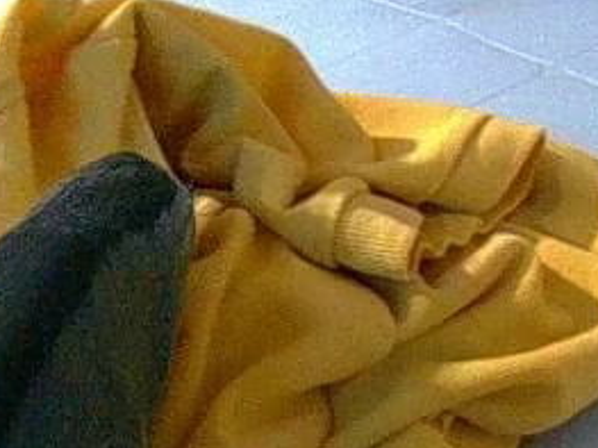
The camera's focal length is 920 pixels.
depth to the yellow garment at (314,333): 20.9 cm
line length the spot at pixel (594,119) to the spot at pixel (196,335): 27.5 cm
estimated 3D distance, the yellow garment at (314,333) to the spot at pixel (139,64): 8.4 cm
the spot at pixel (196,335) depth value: 20.0 cm
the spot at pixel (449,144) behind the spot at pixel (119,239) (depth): 19.3 cm
